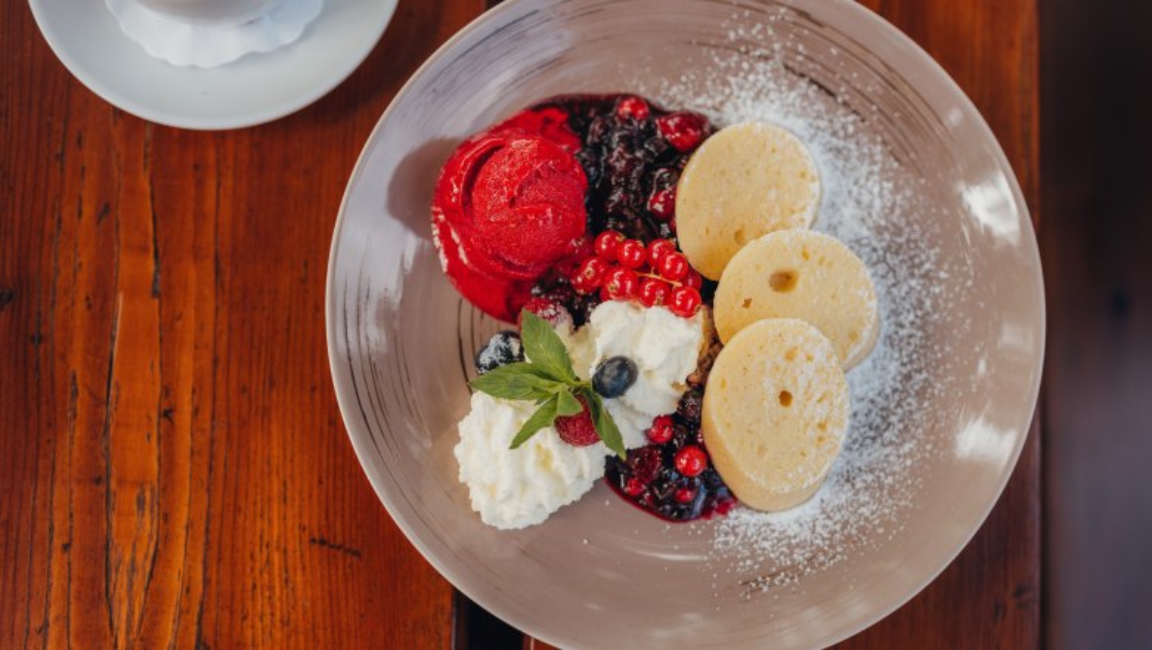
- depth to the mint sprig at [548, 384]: 494 mm
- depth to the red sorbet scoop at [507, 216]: 511 mm
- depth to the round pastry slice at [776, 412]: 507 mm
